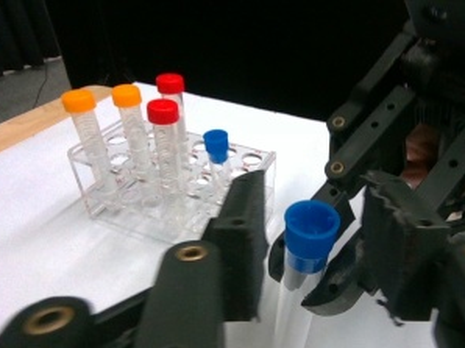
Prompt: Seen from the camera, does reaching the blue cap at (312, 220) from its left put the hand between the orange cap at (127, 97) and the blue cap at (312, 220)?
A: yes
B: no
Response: A

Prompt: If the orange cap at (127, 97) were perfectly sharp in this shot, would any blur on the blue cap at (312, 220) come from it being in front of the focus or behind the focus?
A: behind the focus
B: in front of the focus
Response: B

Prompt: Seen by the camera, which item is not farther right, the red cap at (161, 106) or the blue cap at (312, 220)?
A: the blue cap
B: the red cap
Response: B

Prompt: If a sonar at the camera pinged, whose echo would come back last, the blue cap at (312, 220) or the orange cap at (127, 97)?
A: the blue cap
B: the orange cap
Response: B

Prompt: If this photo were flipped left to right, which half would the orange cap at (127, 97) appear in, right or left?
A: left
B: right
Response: B

